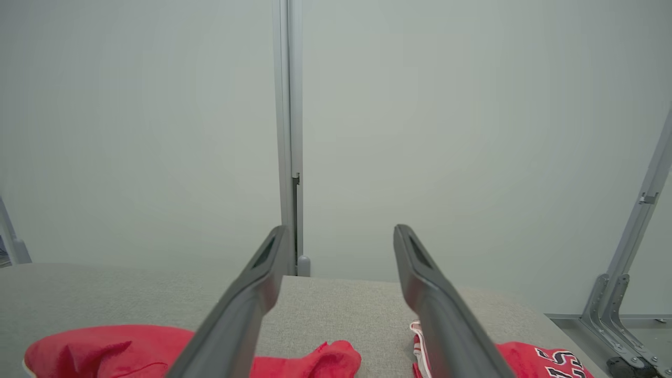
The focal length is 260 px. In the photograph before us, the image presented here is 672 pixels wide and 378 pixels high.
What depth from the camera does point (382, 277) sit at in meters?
0.80

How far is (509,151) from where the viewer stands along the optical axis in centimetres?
66.0

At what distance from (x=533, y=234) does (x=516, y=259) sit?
0.08 m

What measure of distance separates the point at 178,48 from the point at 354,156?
1.731ft

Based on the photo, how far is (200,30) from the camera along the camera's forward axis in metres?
0.63

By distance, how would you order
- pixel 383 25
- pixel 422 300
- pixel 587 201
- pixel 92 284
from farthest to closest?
pixel 587 201, pixel 383 25, pixel 92 284, pixel 422 300

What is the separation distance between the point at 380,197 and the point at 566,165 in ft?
1.61

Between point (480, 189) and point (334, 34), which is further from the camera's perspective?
point (480, 189)

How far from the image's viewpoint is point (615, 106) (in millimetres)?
604

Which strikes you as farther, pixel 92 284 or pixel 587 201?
pixel 587 201

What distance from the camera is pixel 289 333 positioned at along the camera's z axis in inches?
12.93

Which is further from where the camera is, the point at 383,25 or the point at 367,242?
the point at 367,242

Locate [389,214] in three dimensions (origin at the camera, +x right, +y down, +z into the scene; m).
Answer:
(0.151, 0.013, 0.739)

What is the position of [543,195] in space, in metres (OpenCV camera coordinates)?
(0.560, -0.040, 0.686)

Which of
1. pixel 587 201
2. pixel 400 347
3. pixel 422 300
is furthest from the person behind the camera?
pixel 587 201

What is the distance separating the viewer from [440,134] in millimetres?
662

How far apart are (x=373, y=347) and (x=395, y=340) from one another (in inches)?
1.30

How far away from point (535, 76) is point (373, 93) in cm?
38.8

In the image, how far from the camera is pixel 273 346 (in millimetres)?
306

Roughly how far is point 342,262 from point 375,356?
49.9 cm

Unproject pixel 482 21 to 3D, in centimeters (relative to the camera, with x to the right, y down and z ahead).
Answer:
(33.5, -43.5, 57.7)

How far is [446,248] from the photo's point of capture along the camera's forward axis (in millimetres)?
755

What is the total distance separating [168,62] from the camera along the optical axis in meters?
0.65
